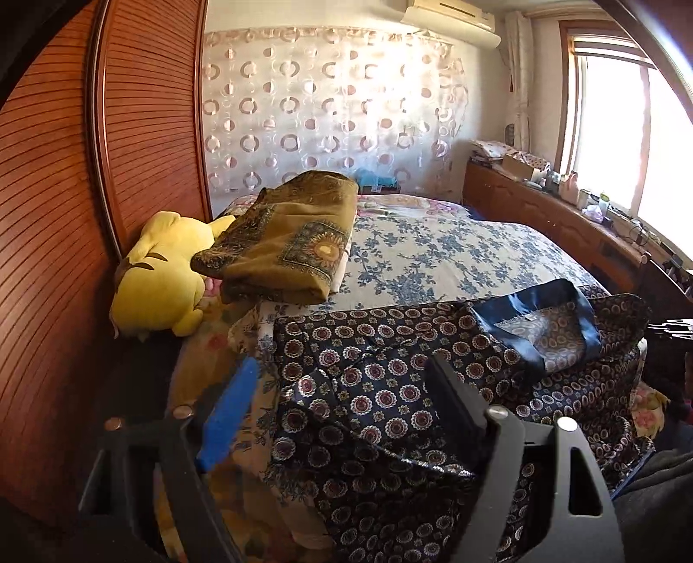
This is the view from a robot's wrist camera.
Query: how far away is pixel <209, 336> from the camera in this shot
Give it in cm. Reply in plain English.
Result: The camera sees pixel <209, 336> at a depth of 55.8cm.
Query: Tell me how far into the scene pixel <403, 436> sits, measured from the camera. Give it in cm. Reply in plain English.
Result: In this image, the depth of pixel <403, 436> is roughly 15.8cm.
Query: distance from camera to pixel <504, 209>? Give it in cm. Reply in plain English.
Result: In this image, the depth of pixel <504, 209> is roughly 170.4cm.
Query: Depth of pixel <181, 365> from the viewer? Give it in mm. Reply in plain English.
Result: The camera sees pixel <181, 365> at a depth of 486mm.
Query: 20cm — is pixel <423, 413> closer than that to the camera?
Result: yes
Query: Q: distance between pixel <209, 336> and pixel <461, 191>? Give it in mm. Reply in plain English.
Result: As the crow flies, pixel <209, 336> to pixel <461, 191> is 2441mm.
